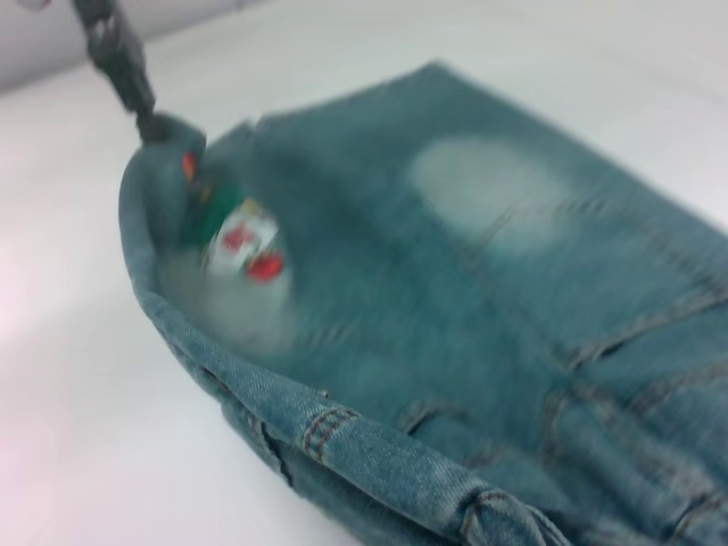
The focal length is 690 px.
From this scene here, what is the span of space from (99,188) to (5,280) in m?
0.14

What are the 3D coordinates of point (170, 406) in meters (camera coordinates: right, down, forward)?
(-0.135, 0.088, 0.463)

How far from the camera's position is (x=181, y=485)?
413 millimetres

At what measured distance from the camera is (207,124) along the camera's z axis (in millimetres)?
763

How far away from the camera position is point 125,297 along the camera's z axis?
1.844ft

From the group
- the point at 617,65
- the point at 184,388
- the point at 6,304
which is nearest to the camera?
the point at 184,388

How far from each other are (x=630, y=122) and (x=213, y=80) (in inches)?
19.60

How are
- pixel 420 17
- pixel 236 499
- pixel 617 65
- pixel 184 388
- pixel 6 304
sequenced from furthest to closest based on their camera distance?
pixel 420 17 → pixel 617 65 → pixel 6 304 → pixel 184 388 → pixel 236 499

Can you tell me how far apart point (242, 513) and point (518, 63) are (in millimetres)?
547

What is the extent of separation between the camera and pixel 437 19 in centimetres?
87.4

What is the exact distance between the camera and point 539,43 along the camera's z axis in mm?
761

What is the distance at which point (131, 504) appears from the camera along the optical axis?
1.342 feet

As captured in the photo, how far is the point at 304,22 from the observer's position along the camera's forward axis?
95.3cm

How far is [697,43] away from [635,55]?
0.06 meters

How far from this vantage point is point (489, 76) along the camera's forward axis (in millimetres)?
724

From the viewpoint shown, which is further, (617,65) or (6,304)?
(617,65)

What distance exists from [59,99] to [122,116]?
5.59 inches

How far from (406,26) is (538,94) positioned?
10.65 inches

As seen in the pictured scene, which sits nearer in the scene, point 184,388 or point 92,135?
point 184,388

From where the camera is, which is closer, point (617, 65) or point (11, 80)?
point (617, 65)

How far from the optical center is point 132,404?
47.1cm

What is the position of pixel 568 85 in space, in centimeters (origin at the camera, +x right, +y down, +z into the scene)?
(19.2, -18.5, 67.8)

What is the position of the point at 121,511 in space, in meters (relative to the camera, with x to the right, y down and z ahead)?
(-0.146, 0.138, 0.407)
